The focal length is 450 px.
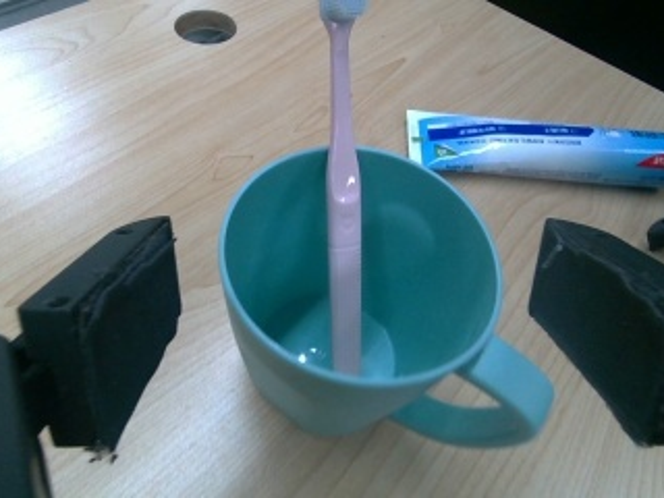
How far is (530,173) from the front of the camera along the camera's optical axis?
0.299m

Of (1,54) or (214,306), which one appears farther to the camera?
(1,54)

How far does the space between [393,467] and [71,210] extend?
0.700 feet

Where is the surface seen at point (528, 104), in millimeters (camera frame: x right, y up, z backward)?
(157, 115, -360)

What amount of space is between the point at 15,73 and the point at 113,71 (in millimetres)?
62

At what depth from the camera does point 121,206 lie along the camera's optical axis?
25.2 cm

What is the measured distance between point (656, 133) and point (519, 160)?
3.86 inches

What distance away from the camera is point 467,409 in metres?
0.173

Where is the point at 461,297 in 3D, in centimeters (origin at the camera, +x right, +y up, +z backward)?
(4.6, -1.7, -16.0)

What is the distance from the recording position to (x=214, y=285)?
0.233 metres

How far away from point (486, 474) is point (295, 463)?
86 millimetres

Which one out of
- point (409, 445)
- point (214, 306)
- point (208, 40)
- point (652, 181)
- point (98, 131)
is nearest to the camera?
point (409, 445)

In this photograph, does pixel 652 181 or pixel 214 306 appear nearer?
pixel 214 306

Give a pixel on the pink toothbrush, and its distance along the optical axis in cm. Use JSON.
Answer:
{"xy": [341, 196], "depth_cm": 15.4}

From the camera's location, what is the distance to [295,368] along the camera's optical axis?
113 mm

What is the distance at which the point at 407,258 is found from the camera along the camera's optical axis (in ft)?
0.615

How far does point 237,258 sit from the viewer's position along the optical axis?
0.502ft

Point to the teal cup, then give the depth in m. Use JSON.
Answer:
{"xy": [424, 283], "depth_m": 0.184}

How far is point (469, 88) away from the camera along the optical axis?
36.2 centimetres
